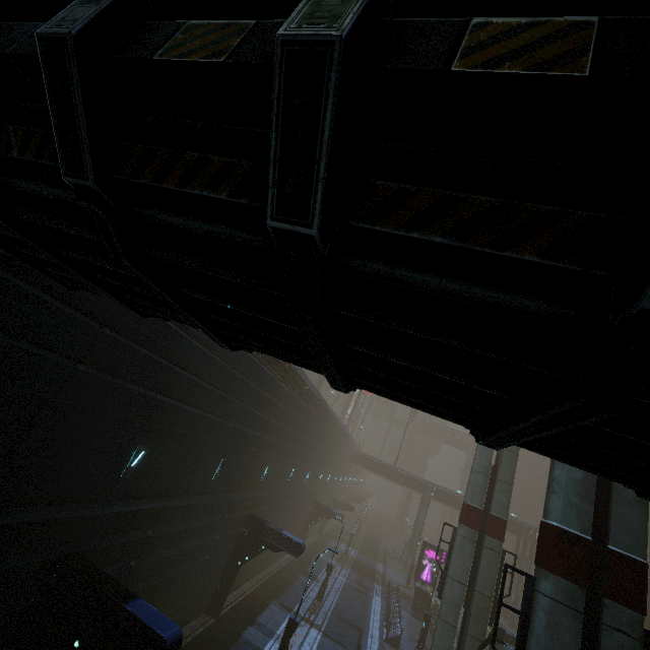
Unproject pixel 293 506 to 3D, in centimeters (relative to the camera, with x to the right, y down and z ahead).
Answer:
(-272, 1539, 2759)

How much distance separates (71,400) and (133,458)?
10.6ft

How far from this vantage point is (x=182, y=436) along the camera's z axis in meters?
11.3

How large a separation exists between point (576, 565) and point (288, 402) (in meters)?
14.2

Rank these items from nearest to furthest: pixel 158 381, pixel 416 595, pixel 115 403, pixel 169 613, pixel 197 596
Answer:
pixel 115 403
pixel 158 381
pixel 169 613
pixel 197 596
pixel 416 595

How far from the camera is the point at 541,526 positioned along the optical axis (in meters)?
8.82

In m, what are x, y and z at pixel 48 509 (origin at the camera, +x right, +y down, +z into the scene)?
(-6.41, 4.27, 7.53)

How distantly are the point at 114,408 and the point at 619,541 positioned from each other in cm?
1304

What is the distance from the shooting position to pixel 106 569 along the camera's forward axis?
9.72 m

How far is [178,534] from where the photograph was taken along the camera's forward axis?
12453 mm

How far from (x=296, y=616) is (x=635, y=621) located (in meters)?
13.1

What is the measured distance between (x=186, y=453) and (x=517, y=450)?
1750 centimetres

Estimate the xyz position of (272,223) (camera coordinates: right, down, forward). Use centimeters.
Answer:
(-22, -43, 139)

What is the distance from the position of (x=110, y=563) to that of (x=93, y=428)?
4.75 m

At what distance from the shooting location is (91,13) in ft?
5.00

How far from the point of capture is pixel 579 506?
28.1ft

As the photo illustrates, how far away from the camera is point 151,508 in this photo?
34.7 feet

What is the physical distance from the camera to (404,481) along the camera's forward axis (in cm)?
4922

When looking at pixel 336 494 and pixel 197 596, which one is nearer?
pixel 197 596

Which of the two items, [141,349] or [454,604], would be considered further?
[454,604]

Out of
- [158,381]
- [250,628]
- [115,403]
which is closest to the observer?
[115,403]

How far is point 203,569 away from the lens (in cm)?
1548

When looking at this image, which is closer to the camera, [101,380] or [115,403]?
[101,380]
